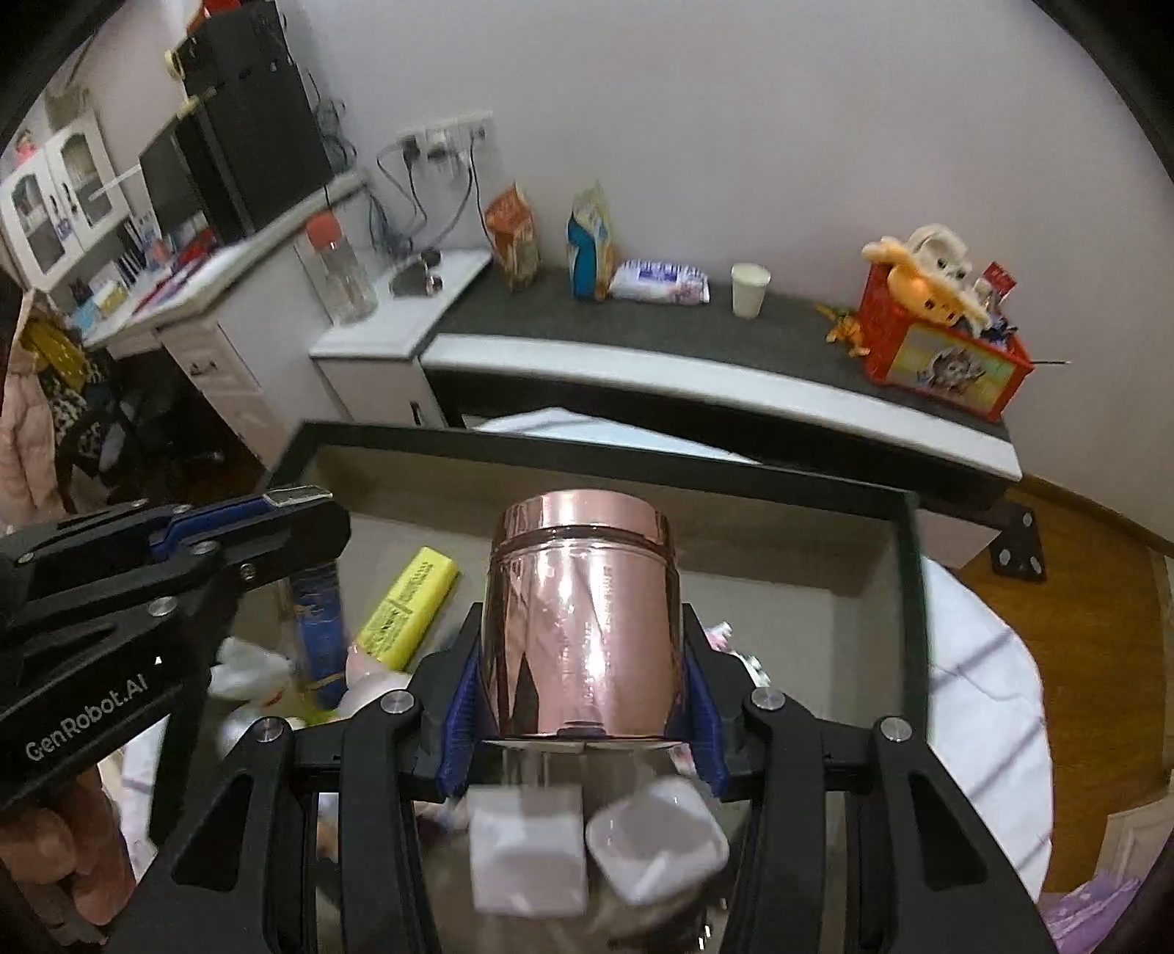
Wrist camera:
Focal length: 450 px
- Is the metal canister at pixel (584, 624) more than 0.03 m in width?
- yes
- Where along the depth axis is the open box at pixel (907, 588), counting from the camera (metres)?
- 0.132 m
